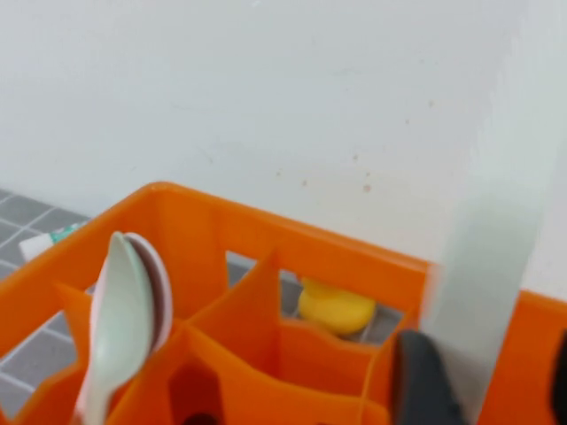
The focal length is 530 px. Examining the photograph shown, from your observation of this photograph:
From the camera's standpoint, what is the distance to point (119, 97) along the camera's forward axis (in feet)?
1.130

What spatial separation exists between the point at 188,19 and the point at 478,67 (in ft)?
0.510

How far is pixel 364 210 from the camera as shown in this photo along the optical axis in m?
0.325

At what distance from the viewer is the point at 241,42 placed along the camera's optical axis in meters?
0.295

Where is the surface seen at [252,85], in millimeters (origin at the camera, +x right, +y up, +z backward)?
(-13, 77, -309)

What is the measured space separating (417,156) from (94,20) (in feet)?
0.671

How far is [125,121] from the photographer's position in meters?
0.354

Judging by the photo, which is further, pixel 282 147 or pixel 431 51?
pixel 282 147

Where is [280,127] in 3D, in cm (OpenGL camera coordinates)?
(0.3, 5.5, -31.9)

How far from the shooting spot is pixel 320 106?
30.3cm

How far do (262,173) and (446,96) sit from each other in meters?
0.121

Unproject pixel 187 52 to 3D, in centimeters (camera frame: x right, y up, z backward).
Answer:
(-5.1, 9.6, -30.9)

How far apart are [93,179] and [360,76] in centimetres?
21.1

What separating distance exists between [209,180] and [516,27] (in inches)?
7.86

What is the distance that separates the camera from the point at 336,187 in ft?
1.071

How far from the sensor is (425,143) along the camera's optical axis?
0.963 ft

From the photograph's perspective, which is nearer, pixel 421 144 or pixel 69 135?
pixel 421 144

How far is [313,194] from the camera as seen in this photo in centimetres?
33.4

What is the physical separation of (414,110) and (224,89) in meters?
0.110

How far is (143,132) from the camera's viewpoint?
354mm

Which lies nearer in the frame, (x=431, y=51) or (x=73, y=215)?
(x=431, y=51)
